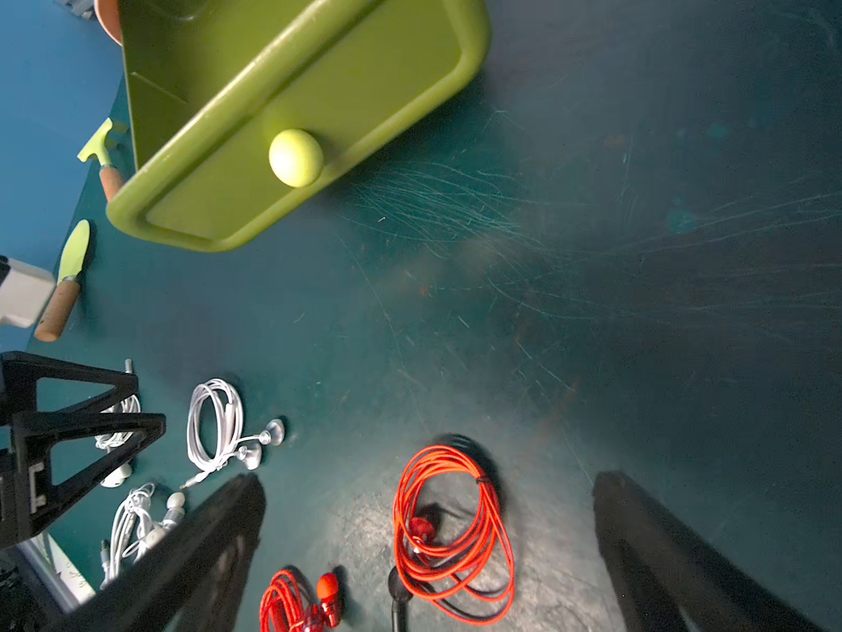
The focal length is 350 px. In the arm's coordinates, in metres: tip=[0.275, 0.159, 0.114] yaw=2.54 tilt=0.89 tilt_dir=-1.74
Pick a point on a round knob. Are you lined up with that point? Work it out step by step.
Round knob: at (293, 154)
Going straight down, the gripper lands at: (513, 464)
Offset right in the picture ~ -0.063 m
Offset up in the picture ~ 0.125 m
Picture right, in the arm's axes = (cos(yaw), sin(yaw)) = (cos(2.54), sin(2.54)) = (-0.824, 0.566)
Picture up, in the arm's axes = (-sin(yaw), cos(yaw)) = (-0.566, -0.824)
Move = offset right * picture right + offset up * picture up = -0.063 * (-0.824, 0.566) + 0.125 * (-0.566, -0.824) = (-0.019, -0.139) m
Goal = tip + move = (0.275, 0.159) + (-0.019, -0.139) = (0.256, 0.020) m
Distance to move = sqrt((-0.019)**2 + (-0.139)**2) = 0.140 m
Lined up (within 0.02 m)? 0.140 >= 0.02, so no
